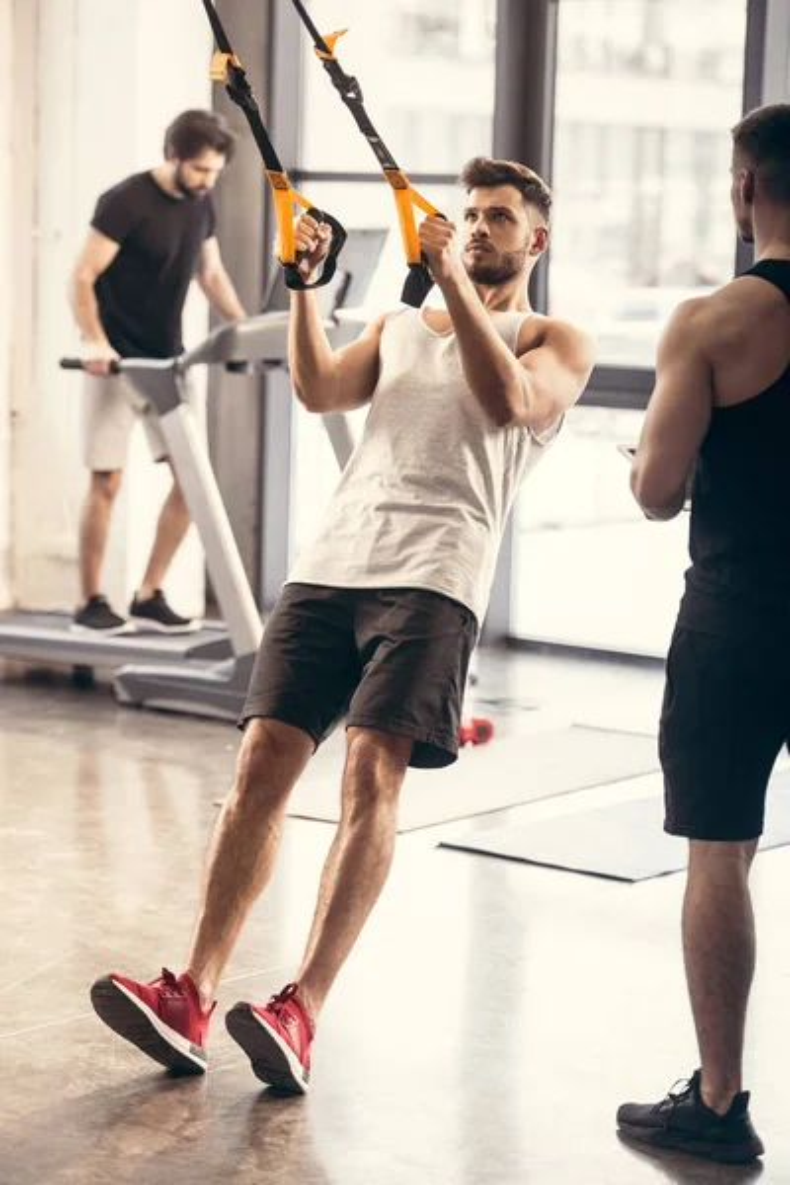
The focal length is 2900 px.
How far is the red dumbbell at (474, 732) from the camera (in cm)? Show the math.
Opposite edges: (459, 732), (494, 732)
Real size ≈ 9.7 cm
Apparent size = 494 - 459 = 35 px
Depth = focal length * real size / apparent size = 2900 * 9.7 / 35 = 803.7 cm
